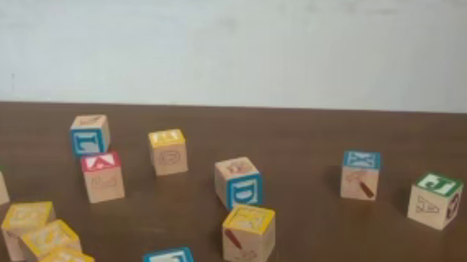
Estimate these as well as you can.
If the image were rotated 180 degrees in its own plane, which side of the cube at [435, 198] would the yellow block at [249, 218] be on, right or left? Return JSON. -> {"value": "right"}
To slide the cube at [435, 198] away from the centre of the photo, which side of it should I push, left or right? Return JSON. -> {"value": "left"}
